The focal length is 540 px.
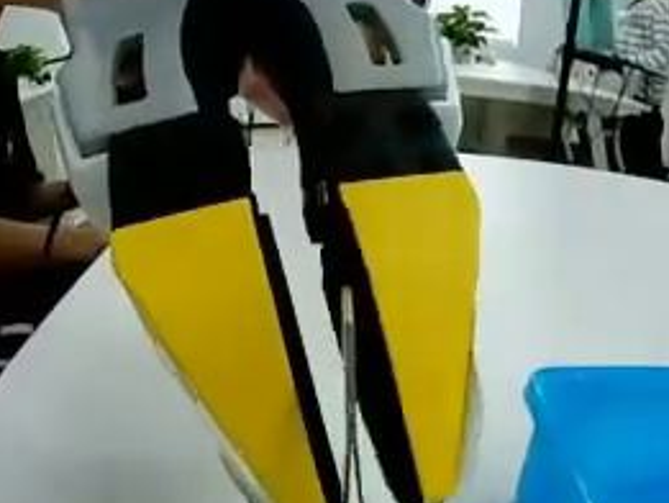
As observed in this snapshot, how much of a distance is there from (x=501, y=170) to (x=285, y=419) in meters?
0.594

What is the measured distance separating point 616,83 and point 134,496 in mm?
2259

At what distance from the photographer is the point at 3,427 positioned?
20.9cm

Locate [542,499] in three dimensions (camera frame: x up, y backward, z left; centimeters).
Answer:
(-7.4, -14.4, -6.4)

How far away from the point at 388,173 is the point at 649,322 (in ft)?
0.960

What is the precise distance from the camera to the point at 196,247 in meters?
0.070

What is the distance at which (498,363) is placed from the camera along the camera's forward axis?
0.255 metres

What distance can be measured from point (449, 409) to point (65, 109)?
8.4cm

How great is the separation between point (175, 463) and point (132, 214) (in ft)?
0.494

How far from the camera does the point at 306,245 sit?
0.388m

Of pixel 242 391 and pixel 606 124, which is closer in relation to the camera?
pixel 242 391

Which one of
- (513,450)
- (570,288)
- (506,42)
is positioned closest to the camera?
(513,450)

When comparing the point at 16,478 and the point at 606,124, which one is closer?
the point at 16,478

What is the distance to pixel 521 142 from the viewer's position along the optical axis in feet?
8.951

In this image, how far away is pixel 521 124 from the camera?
2.696 metres

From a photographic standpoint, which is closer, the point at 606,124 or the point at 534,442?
the point at 534,442

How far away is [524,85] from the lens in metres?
2.009

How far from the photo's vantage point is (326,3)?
4.29 inches

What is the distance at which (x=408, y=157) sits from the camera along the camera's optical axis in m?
0.083

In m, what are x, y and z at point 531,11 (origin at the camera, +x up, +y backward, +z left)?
(1.938, -3.730, -1.449)

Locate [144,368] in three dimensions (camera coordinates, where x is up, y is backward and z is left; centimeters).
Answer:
(-5.4, -25.1, 9.4)

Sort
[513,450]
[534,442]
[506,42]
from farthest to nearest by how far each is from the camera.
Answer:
[506,42] > [513,450] > [534,442]

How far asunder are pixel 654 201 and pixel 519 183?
0.174m
